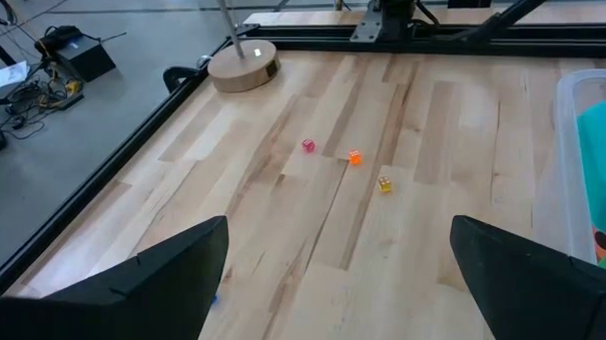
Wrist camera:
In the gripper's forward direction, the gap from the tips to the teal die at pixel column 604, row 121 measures 12.5 cm.
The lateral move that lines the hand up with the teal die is 19.2 cm right.
